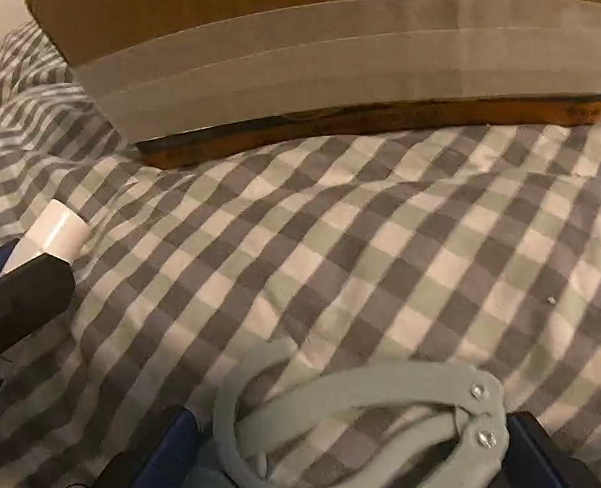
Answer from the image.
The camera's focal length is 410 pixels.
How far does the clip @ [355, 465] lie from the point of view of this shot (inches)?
3.5 in

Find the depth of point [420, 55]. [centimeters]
11.8 cm

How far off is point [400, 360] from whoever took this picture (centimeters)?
9.5 cm

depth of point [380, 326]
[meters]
0.101 m

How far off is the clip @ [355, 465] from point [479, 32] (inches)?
5.1 in

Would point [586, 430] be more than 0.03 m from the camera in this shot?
yes

